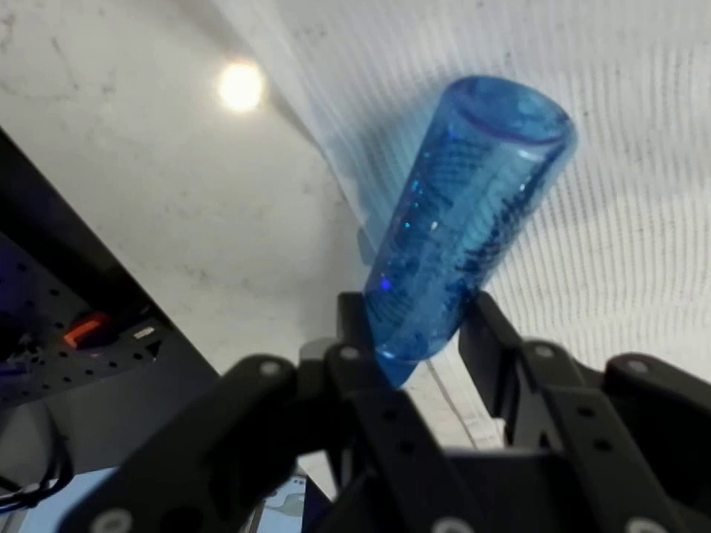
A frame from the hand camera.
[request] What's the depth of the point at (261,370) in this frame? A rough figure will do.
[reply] ~0.12 m.
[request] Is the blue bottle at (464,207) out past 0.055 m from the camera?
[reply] Yes.
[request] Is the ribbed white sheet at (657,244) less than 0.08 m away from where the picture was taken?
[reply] No.
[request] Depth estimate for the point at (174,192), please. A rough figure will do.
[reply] ~0.16 m.
